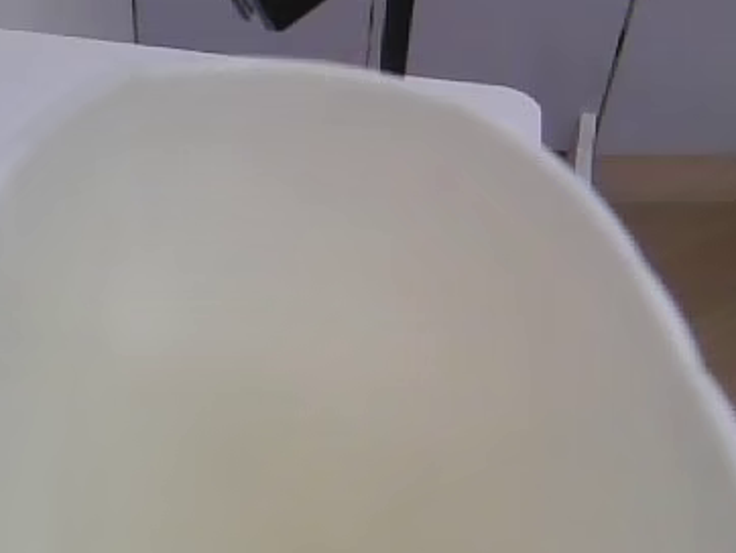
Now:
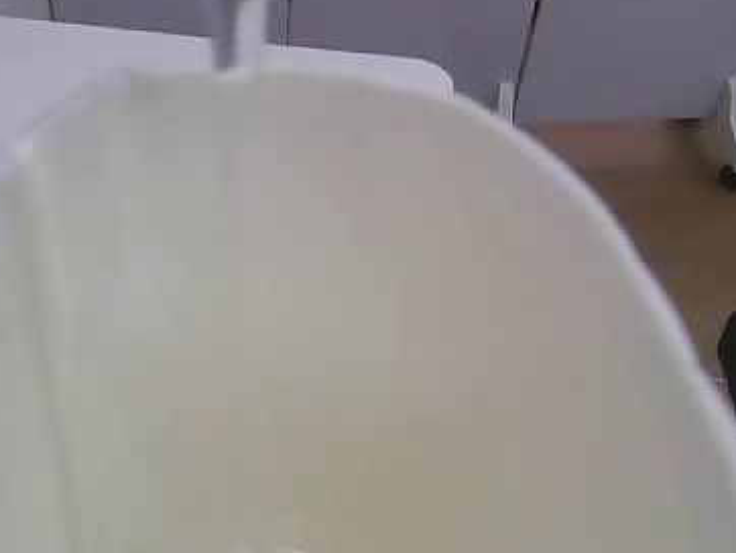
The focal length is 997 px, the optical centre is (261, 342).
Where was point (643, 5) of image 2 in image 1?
[732, 38]
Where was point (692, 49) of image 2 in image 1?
out of view
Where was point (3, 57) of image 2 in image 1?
[94, 77]
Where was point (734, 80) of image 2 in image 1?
out of view
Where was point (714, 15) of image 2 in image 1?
out of view
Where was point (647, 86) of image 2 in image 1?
[734, 120]
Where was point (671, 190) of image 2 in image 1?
out of view
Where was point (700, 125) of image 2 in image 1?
out of view
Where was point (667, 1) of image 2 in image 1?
out of view
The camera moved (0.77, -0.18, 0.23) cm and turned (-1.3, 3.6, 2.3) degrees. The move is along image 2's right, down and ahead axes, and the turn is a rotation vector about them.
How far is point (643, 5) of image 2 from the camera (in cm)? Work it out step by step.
Same point in image 1: (732, 38)
Lens distortion: small
With the camera's turn undone = (732, 38) rotated by (1.3, -3.6, -2.3) degrees = (648, 4)
Shift in x = 648 − 643 = 5 px, too small to triangulate
Estimated depth ≈ 164.7 cm
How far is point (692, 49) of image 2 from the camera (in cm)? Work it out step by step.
Same point in image 1: out of view, so can't triangulate
Estimated depth ≈ 173.2 cm
